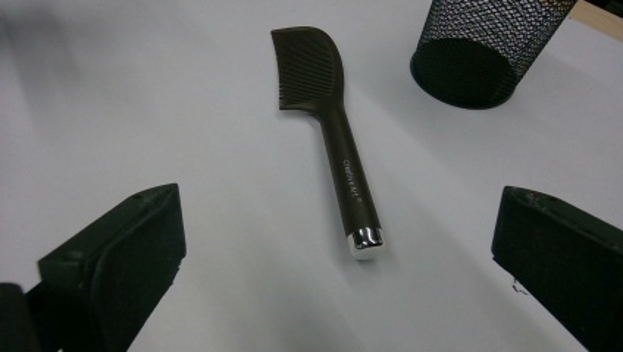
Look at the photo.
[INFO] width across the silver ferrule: 0.6 inches
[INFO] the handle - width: 0.7 inches
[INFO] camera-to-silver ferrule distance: 6.1 inches
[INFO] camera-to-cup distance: 7.7 inches
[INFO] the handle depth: 6.3 inches
